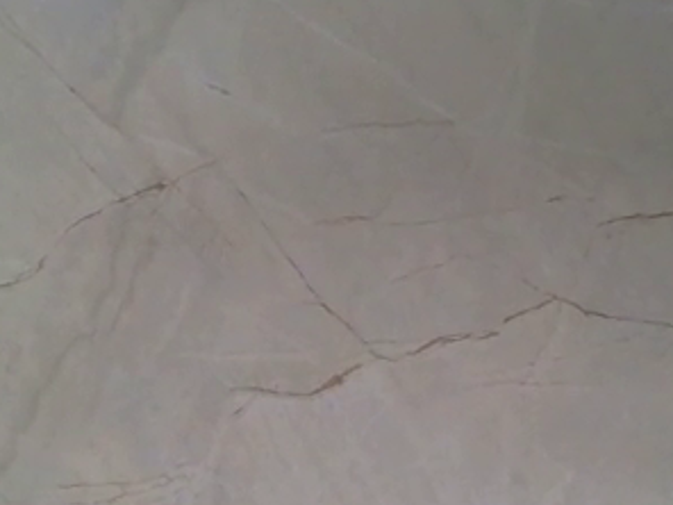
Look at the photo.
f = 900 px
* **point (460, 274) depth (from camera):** 0.164 m
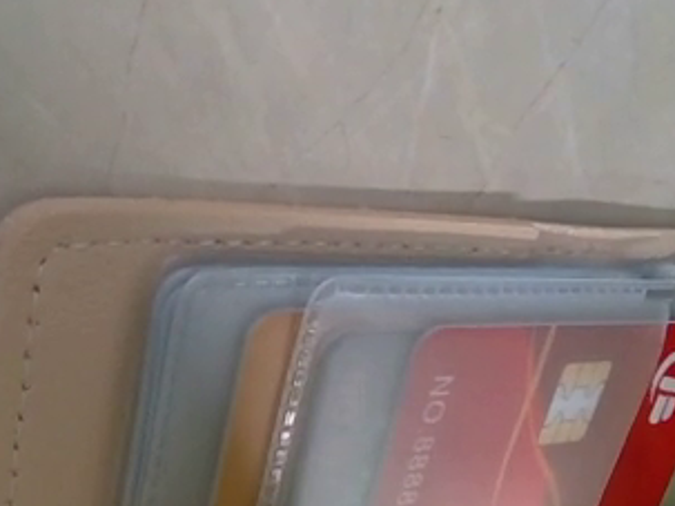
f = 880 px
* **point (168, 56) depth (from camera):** 0.070 m
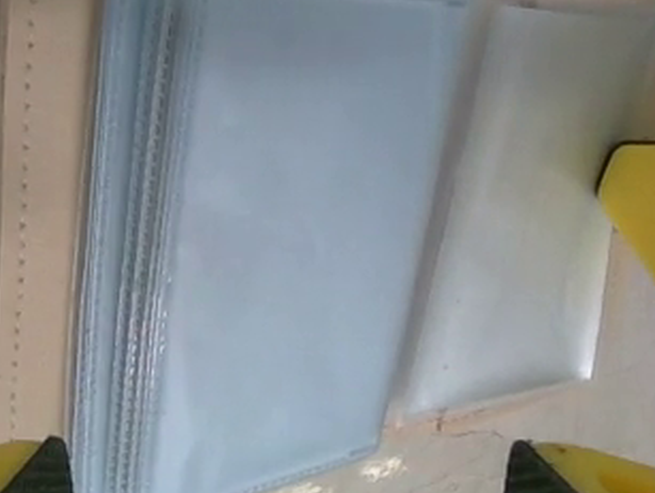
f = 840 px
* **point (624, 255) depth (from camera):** 0.229 m
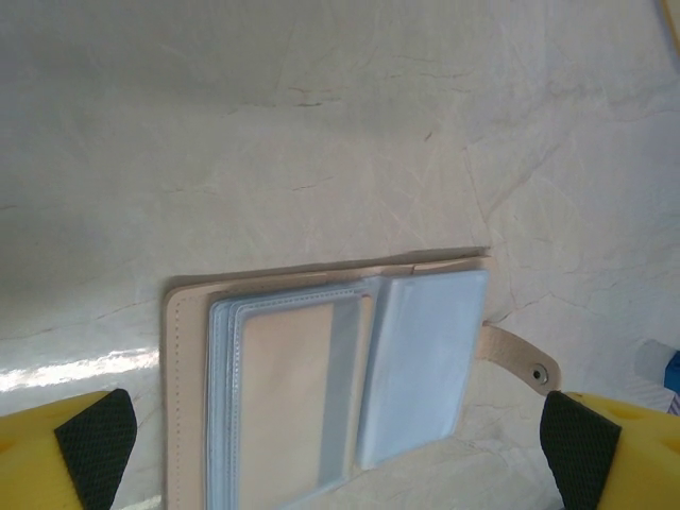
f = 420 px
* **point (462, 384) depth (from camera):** 0.218 m
